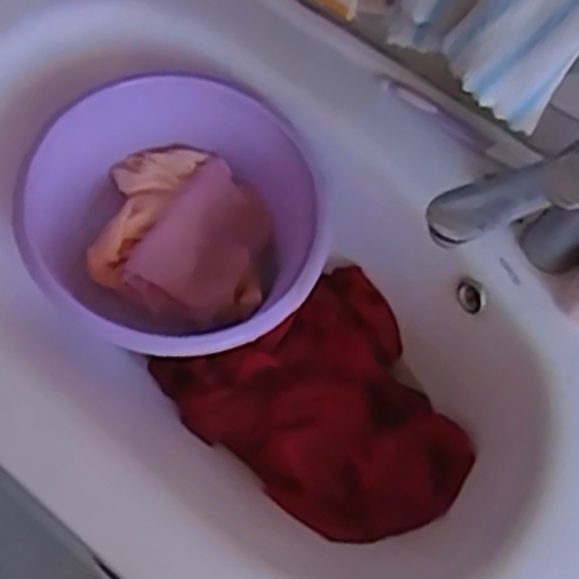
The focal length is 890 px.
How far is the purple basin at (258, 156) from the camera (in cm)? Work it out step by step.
Edges: (13, 214), (325, 214)
Real span ~ 26.9 cm
Span in the image = 325 - 13 = 312 px
Depth = focal length * real span / span in the image = 890 * 26.9 / 312 = 76.7 cm
